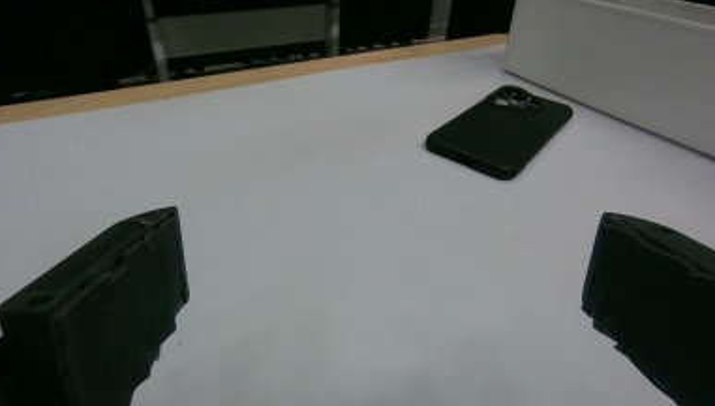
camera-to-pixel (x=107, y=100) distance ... 41.0 cm
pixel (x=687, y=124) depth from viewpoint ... 35.5 cm
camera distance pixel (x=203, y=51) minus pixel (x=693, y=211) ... 134.0 cm
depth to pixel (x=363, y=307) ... 20.2 cm
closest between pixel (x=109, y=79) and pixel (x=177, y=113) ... pixel (x=177, y=113)
